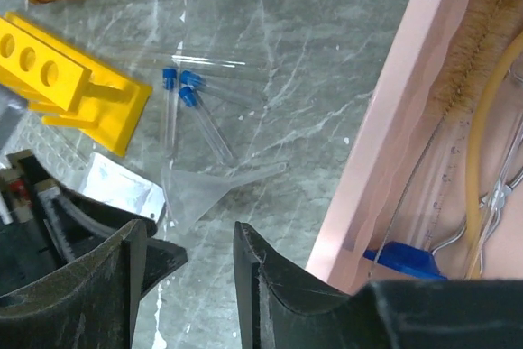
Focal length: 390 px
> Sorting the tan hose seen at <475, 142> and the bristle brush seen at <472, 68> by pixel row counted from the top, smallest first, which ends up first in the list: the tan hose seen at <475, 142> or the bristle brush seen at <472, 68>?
the bristle brush
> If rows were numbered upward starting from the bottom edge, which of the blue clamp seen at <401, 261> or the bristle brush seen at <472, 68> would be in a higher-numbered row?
the bristle brush
